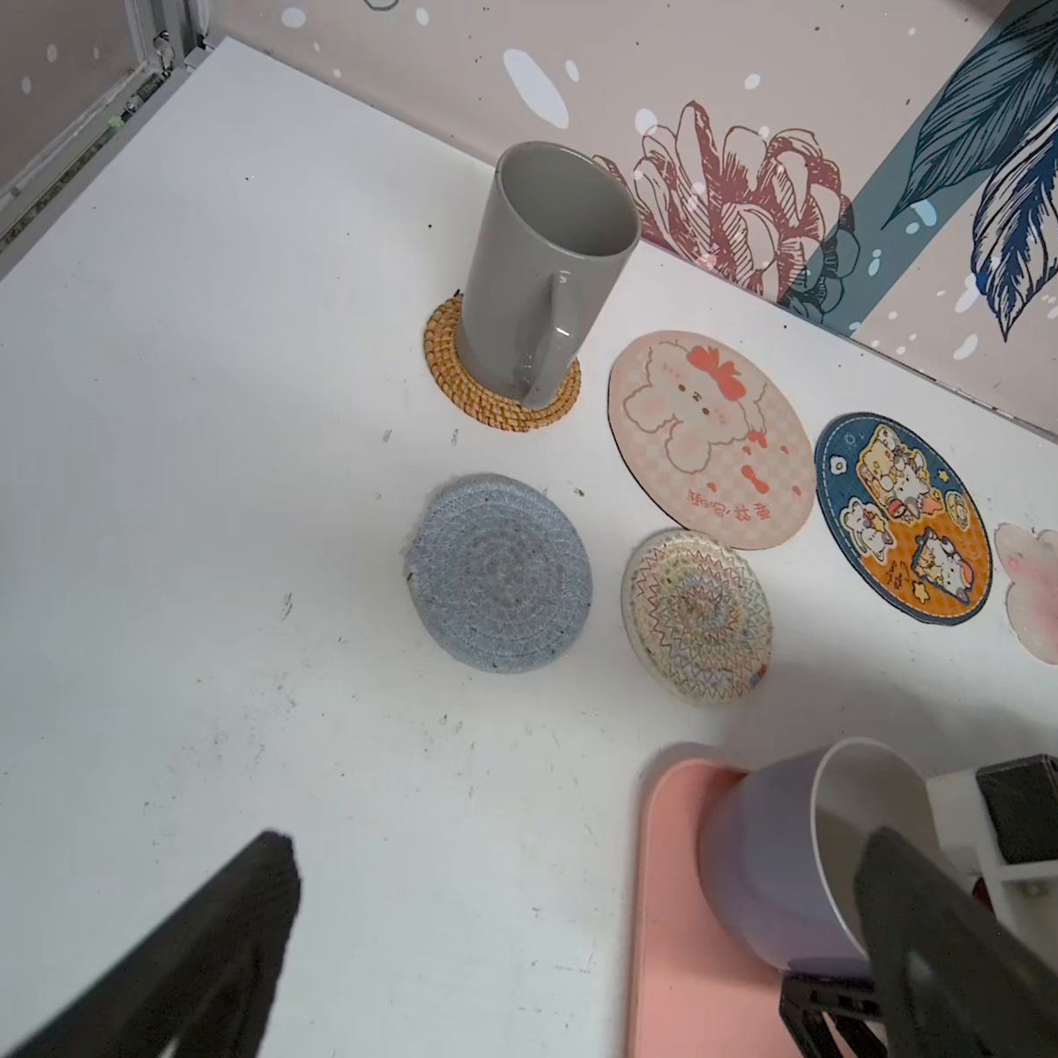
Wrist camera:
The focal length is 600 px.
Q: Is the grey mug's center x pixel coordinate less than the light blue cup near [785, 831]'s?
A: yes
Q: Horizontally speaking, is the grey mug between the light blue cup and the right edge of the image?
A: no
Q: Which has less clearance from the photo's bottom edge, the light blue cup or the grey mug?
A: the light blue cup
